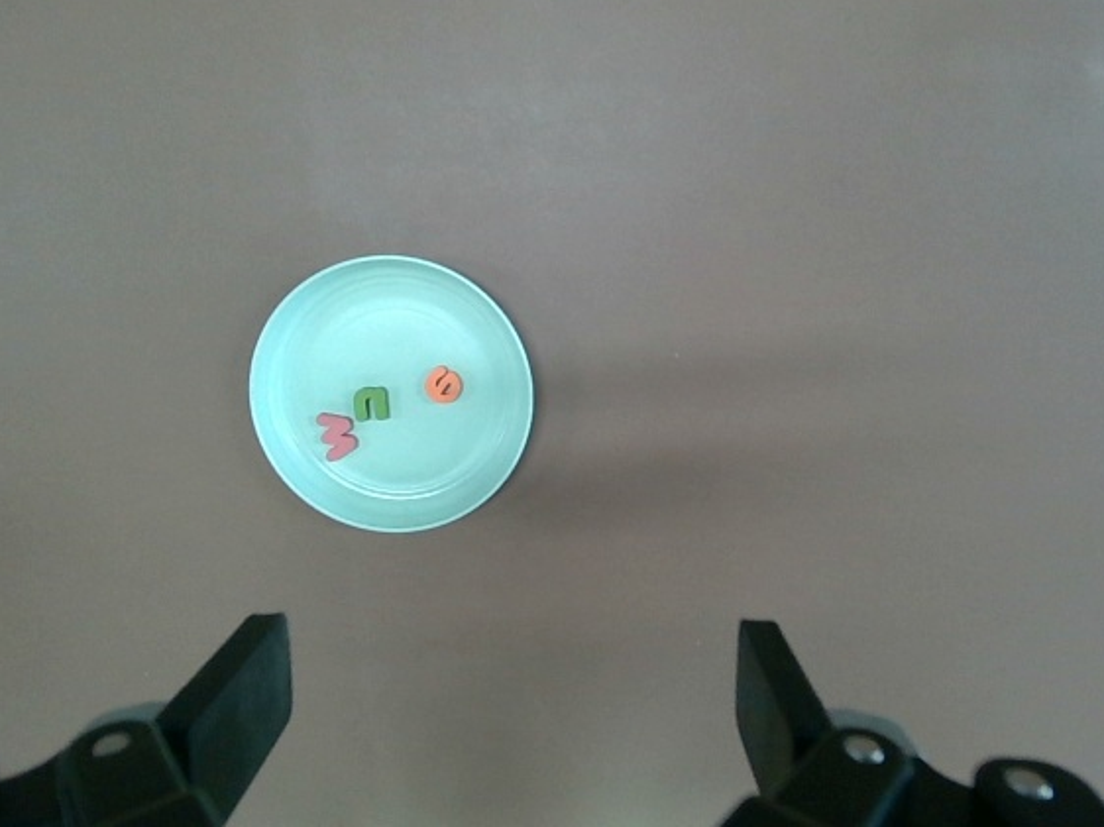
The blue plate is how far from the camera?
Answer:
roughly 553 mm
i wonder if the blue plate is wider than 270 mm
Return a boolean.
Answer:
false
